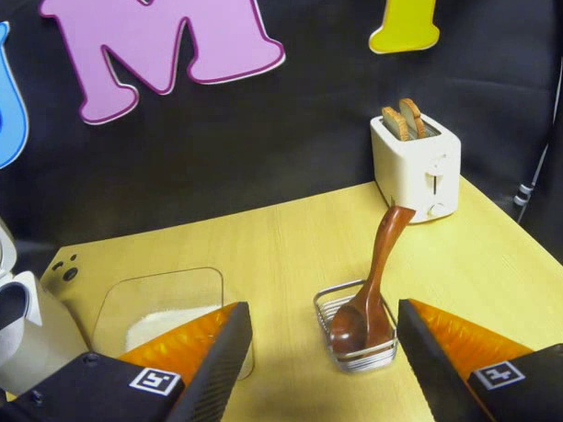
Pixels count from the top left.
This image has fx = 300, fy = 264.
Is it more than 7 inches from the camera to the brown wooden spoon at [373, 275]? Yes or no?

yes

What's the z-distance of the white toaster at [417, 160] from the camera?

16.5 inches

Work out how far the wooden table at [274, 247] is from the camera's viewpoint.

21.7 inches

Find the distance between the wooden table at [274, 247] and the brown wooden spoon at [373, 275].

11.1 inches

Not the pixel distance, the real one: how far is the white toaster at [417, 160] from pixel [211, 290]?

15.5 inches

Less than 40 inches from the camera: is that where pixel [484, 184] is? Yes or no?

yes

